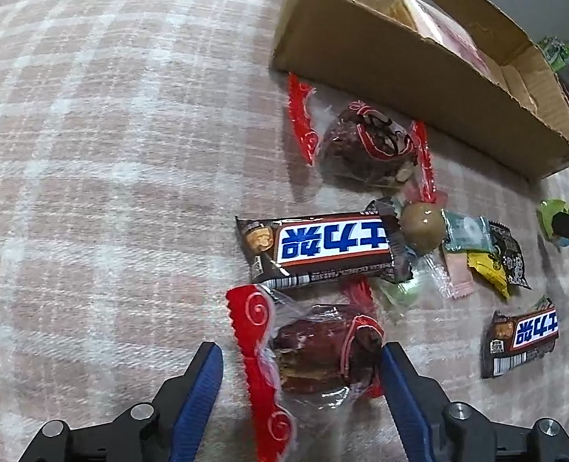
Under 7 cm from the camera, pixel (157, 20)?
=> No
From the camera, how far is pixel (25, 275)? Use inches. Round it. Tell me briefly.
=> Pixel (25, 275) is at a depth of 4 in.
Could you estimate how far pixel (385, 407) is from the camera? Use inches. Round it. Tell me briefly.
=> Pixel (385, 407) is at a depth of 5 in.
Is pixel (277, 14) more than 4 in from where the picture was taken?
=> Yes
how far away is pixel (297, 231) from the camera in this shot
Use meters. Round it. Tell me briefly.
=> The camera sees pixel (297, 231) at a depth of 0.13 m.
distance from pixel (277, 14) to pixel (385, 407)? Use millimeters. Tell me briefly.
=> Pixel (277, 14) and pixel (385, 407) sit about 253 mm from each other.
